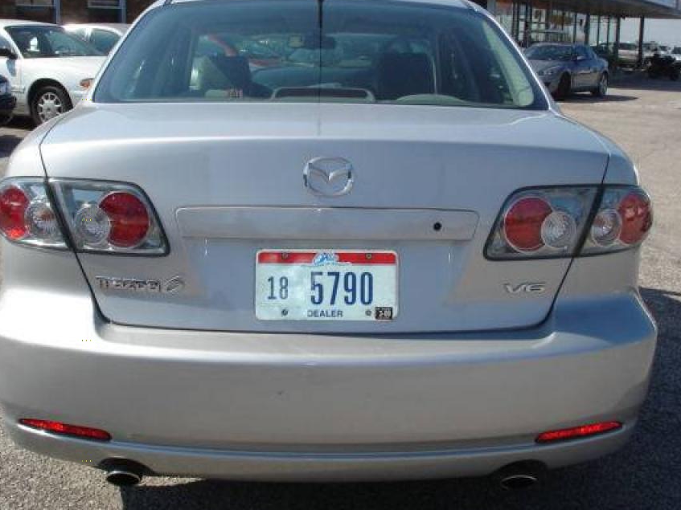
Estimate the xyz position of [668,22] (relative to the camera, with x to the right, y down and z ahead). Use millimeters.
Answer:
(25620, -18212, 74113)

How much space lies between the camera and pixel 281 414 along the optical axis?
2.32 metres

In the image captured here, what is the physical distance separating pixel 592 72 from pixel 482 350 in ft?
82.9

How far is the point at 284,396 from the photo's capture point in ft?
7.59

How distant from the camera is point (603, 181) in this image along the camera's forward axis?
8.29ft

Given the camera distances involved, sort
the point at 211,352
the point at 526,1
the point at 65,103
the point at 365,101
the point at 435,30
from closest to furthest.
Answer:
the point at 211,352
the point at 365,101
the point at 435,30
the point at 65,103
the point at 526,1

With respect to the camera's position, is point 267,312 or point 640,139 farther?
point 640,139

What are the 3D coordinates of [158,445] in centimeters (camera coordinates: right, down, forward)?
(-46, 48, 240)

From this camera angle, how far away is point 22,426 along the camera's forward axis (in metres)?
2.52

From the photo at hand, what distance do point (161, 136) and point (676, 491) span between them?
2070 mm

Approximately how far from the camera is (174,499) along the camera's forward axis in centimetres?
311

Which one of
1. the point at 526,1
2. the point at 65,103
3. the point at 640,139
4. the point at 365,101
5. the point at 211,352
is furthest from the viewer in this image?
the point at 526,1

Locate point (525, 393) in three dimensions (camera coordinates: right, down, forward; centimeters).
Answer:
(46, 35, 238)

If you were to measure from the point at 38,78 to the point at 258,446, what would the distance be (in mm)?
11488

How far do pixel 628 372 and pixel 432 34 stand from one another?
167cm

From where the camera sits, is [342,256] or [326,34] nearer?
[342,256]

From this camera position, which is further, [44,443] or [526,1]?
[526,1]

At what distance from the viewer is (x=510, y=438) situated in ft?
7.94

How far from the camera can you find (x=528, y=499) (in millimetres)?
3143

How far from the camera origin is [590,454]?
2563 mm

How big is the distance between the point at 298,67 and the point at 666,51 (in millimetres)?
59889

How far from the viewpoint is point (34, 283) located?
2500 mm

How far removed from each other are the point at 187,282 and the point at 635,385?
122 centimetres
